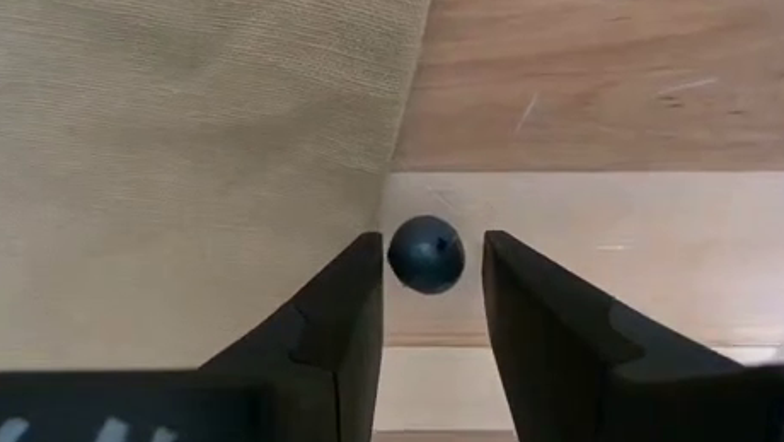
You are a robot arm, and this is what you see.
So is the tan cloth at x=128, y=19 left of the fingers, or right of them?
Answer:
left
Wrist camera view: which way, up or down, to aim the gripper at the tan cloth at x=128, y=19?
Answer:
up
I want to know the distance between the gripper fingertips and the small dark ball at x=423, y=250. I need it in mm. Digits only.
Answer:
4
